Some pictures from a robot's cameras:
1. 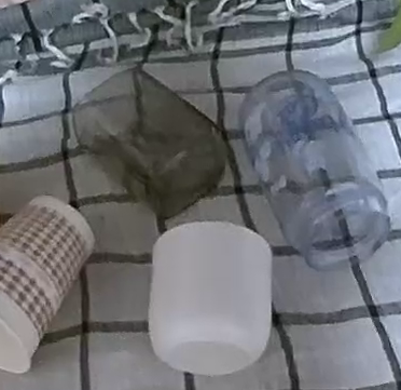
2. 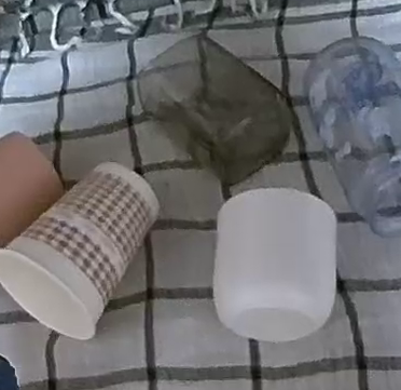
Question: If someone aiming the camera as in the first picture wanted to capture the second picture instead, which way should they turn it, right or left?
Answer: Left.

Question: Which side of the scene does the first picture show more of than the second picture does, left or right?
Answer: Right.

